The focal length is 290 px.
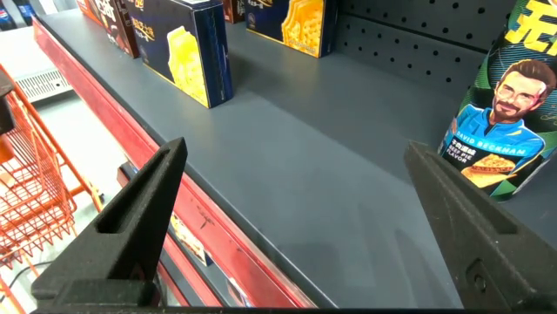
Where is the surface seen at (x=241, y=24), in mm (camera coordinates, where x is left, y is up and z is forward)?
(67, 242, 515)

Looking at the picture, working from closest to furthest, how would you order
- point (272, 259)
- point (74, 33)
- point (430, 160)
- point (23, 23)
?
point (430, 160) < point (272, 259) < point (74, 33) < point (23, 23)

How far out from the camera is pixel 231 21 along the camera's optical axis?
524mm

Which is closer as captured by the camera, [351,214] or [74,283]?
[74,283]

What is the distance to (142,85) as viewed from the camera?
0.370m

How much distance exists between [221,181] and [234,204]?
1.14 inches

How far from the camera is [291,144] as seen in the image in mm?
293

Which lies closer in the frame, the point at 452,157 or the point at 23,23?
the point at 452,157

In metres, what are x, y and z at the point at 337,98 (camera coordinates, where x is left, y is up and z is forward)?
(-0.073, 0.073, 0.351)

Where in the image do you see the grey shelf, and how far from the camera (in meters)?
[331,182], 0.259 meters

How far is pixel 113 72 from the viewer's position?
39.2 centimetres

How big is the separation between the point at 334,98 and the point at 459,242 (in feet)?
0.930

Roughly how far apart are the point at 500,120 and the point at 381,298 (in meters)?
0.153

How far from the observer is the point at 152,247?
88 mm

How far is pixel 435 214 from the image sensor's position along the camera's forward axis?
101mm

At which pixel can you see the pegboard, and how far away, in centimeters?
(400, 44), 37.7 centimeters

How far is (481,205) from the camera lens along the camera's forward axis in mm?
87

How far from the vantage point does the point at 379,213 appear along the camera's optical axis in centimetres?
23.7

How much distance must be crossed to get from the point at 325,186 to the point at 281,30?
1.004ft
